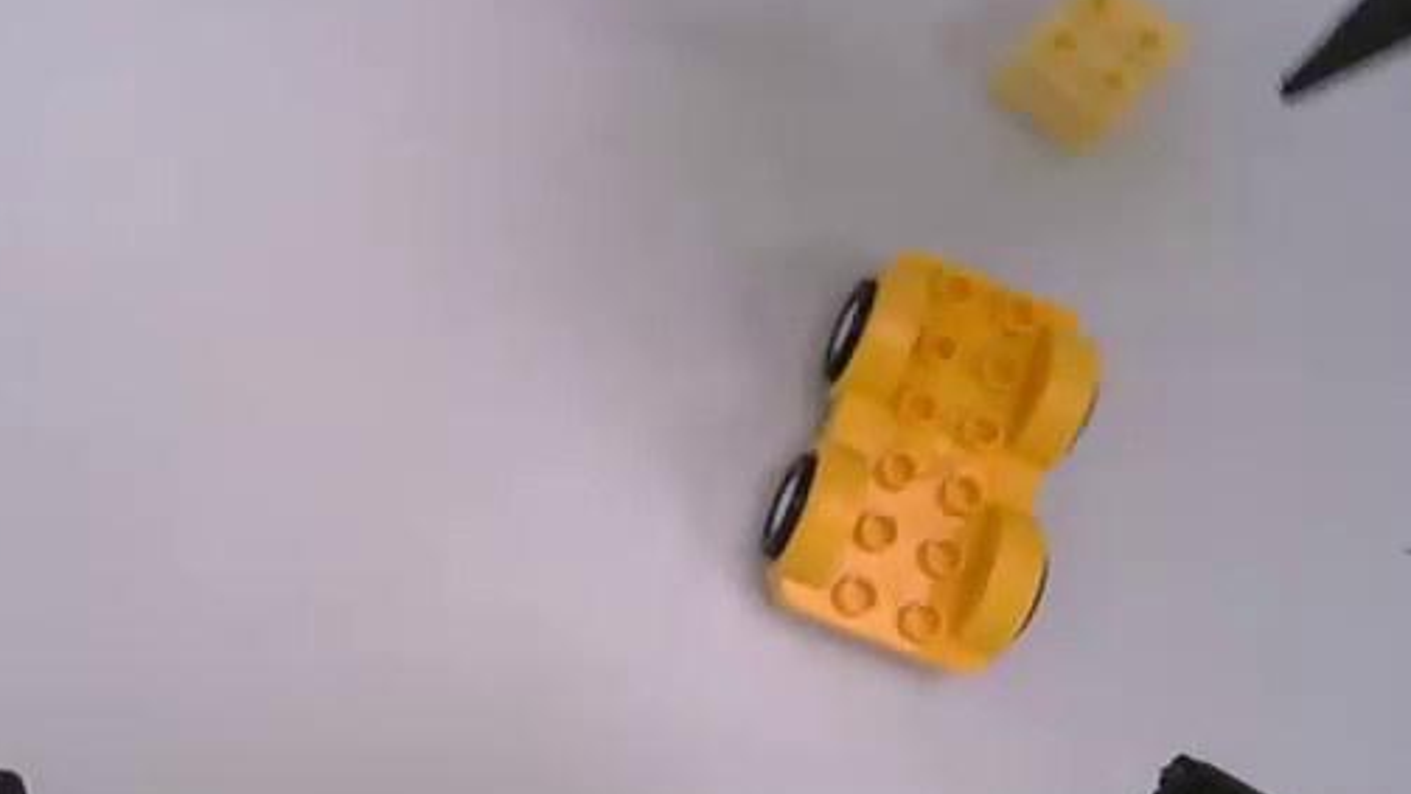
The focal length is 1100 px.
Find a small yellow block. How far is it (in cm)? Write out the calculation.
Location: (1092, 63)
Endpoints: (1039, 21), (1134, 105)
Apparent size = √((1134 − 1039)² + (105 − 21)²) = 127 px
Actual size ≈ 3.3 cm
Depth = focal length × actual size ÷ apparent size = 1100 × 3.3 ÷ 127 = 28.6 cm
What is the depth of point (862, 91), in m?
0.30
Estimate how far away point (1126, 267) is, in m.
0.29
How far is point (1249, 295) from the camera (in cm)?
29.4
